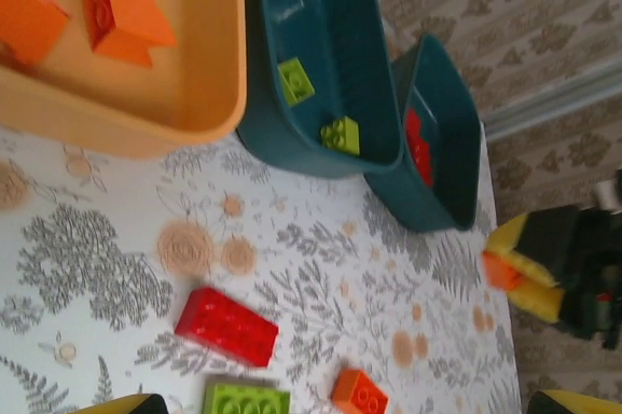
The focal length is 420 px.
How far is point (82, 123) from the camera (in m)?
0.196
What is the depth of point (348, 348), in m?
0.382
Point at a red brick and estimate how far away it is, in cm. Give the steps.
Position in the image: (225, 326)
Endpoints: (185, 306), (274, 346)
Size in the image = sqrt((274 - 185)**2 + (346 - 306)**2) = 98 px
True size ~ 6.6 cm
Depth = focal length * true size / size in the image = 420 * 6.6 / 98 = 28.3 cm
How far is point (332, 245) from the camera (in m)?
0.393
